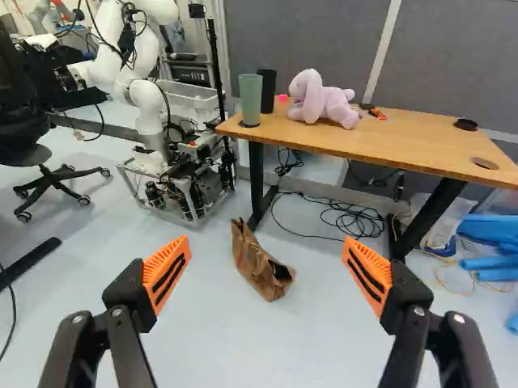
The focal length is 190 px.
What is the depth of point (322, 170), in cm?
139.8
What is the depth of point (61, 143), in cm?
230.7
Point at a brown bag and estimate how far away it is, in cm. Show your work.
Position in the image: (264, 264)
Edge pixels: (230, 236), (286, 291)
Size in pixels = sqrt((286 - 230)**2 + (291 - 236)**2) = 78 px
Real size ~ 36.2 cm
Distance = focal length * real size / size in pixels = 190 * 36.2 / 78 = 88.2 cm
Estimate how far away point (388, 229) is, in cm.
128.5
